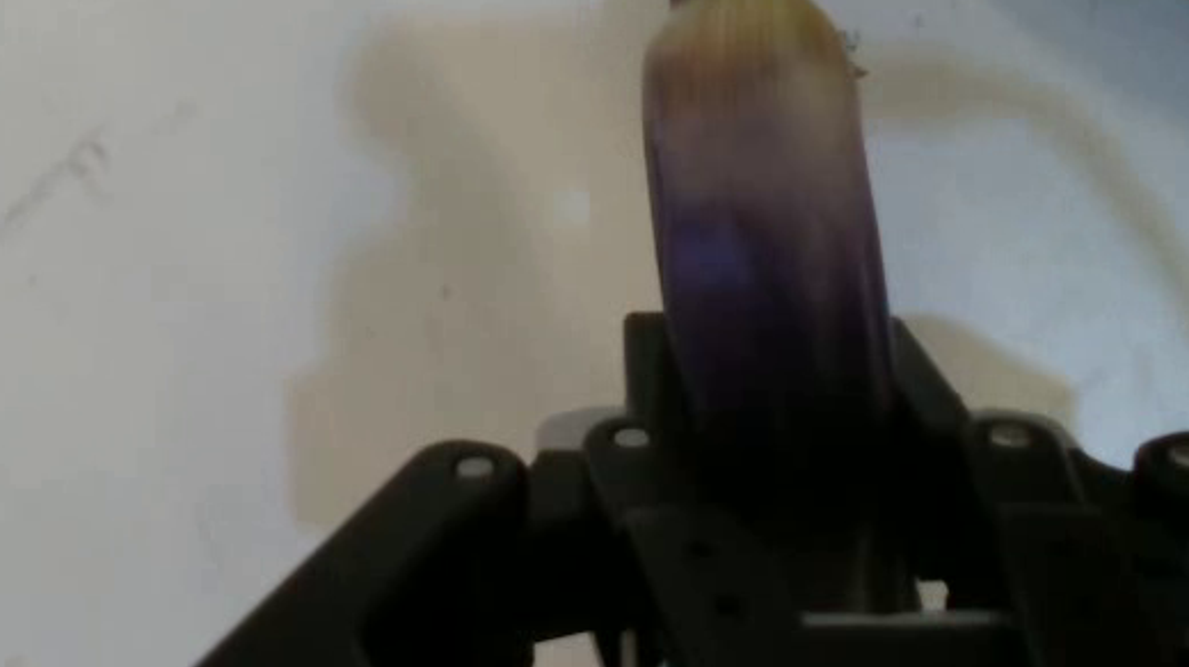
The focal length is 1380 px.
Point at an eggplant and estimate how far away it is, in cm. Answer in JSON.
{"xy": [764, 224], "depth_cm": 14.9}
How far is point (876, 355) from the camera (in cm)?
15.2
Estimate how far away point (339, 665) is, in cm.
10.4
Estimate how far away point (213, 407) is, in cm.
27.1
